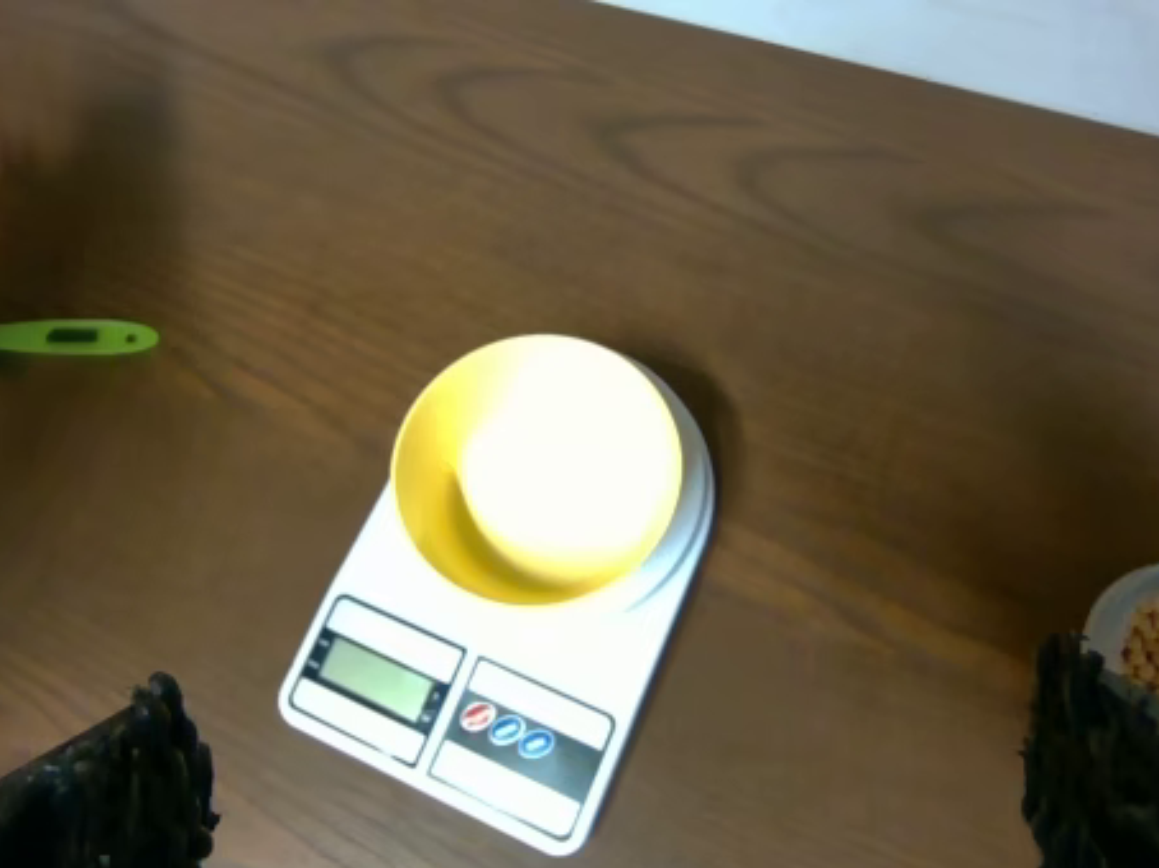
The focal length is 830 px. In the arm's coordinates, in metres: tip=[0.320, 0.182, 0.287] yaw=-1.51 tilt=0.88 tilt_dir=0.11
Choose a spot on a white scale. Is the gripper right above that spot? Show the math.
White scale: pixel (478, 693)
Where the gripper would land: (633, 831)
Error right in the picture: about -0.067 m
Error up in the picture: about 0.054 m
Picture right, in the arm's axes = (cos(yaw), sin(yaw)) = (cos(-1.51), sin(-1.51)) = (0.061, -0.998)
Picture up, in the arm's axes = (-sin(yaw), cos(yaw)) = (0.998, 0.061)
Move = error right * picture right + error up * picture up = -0.067 * (0.061, -0.998) + 0.054 * (0.998, 0.061) = (0.050, 0.070) m
Goal = tip + move = (0.320, 0.182) + (0.050, 0.070) = (0.370, 0.252) m
Distance to move = sqrt(0.050^2 + 0.070^2) = 0.086 m
Lined up (within 0.02 m)? 0.086 >= 0.02, so no
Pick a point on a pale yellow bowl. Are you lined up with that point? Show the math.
Pale yellow bowl: pixel (534, 463)
Where the gripper would land: (633, 831)
Error right in the picture: about -0.042 m
Error up in the picture: about 0.152 m
Picture right, in the arm's axes = (cos(yaw), sin(yaw)) = (cos(-1.51), sin(-1.51)) = (0.061, -0.998)
Picture up, in the arm's axes = (-sin(yaw), cos(yaw)) = (0.998, 0.061)
Move = error right * picture right + error up * picture up = -0.042 * (0.061, -0.998) + 0.152 * (0.998, 0.061) = (0.149, 0.051) m
Goal = tip + move = (0.320, 0.182) + (0.149, 0.051) = (0.469, 0.233) m
Distance to move = sqrt(0.149^2 + 0.051^2) = 0.157 m
Lined up (within 0.02 m)? 0.157 >= 0.02, so no
